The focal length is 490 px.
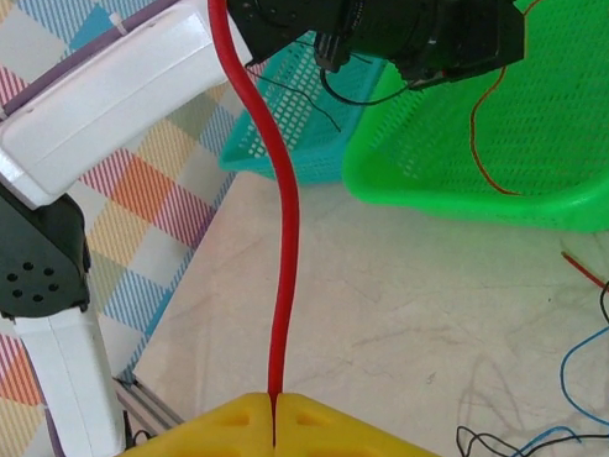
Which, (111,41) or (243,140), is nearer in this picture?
(111,41)

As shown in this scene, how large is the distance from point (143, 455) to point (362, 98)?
47.7 cm

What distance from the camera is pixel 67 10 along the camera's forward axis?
734mm

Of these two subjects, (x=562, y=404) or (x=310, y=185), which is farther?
(x=310, y=185)

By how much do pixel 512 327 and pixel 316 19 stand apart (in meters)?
0.28

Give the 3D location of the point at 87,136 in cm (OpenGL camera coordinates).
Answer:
(-13.9, 5.9, -30.0)

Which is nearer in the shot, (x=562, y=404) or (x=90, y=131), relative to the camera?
(x=90, y=131)

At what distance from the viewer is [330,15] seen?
0.31m

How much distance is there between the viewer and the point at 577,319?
1.196 ft

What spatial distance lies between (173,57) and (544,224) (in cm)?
30.1

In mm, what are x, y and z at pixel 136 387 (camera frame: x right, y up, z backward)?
(-268, -253, -748)

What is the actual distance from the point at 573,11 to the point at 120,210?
67.7 centimetres

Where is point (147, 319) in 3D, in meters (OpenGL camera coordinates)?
(-0.280, -0.162, -0.843)

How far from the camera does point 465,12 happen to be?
0.37 metres

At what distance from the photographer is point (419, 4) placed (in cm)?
34.4

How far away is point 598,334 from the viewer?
13.38 inches

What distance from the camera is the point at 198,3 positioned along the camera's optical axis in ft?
0.93

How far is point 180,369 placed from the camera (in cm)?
67.9

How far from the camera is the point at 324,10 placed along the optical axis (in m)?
0.30

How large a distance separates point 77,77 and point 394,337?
1.132ft

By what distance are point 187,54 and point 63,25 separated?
570 millimetres

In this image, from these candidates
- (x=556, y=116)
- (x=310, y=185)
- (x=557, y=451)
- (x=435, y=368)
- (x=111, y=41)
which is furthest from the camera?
(x=310, y=185)

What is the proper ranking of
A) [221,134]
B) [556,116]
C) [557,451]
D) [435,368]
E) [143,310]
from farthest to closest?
[221,134]
[143,310]
[556,116]
[435,368]
[557,451]
